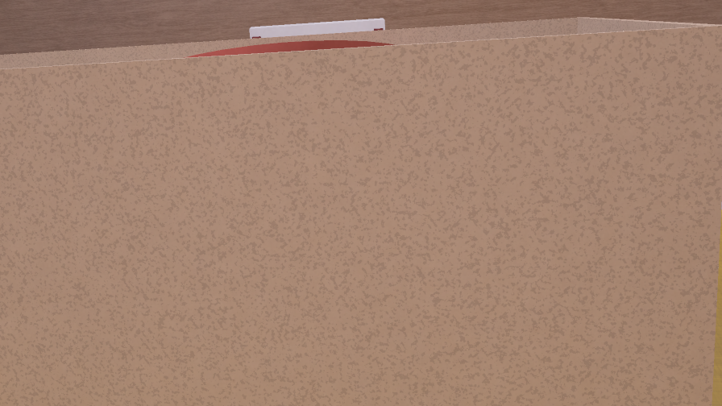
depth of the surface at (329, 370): 254 millimetres
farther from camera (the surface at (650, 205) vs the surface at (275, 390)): the surface at (275, 390)
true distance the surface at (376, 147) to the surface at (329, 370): 78 millimetres
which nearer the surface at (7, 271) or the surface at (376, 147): the surface at (376, 147)
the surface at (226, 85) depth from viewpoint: 236 millimetres
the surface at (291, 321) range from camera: 252 millimetres
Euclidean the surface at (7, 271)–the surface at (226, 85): 108 millimetres
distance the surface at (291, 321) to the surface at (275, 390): 27 millimetres
